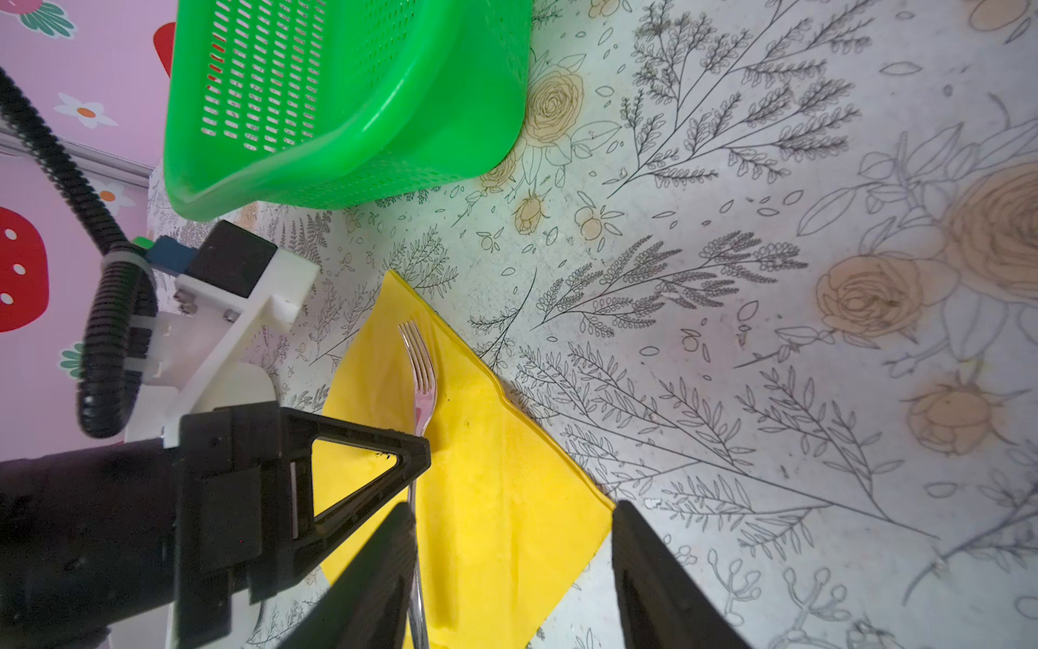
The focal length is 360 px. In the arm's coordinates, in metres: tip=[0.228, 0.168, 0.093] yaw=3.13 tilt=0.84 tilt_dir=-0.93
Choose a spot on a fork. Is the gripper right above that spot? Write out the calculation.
Fork: at (422, 371)
Where the gripper would land: (612, 463)
Error right in the picture ≈ -0.114 m
Error up in the picture ≈ 0.040 m
Picture right, in the arm's axes = (cos(yaw), sin(yaw)) = (cos(3.13), sin(3.13)) = (-1.000, 0.012)
Picture up, in the arm's axes = (-sin(yaw), cos(yaw)) = (-0.012, -1.000)
Move = error right · picture right + error up · picture up = -0.114 · (-1.000, 0.012) + 0.040 · (-0.012, -1.000) = (0.114, -0.041) m
Goal = tip + move = (0.228, 0.168) + (0.114, -0.041) = (0.342, 0.127) m
Length of the move = √(0.114² + (-0.041)²) = 0.121 m
Lined up (within 0.02 m)? 0.121 ≥ 0.02, so no
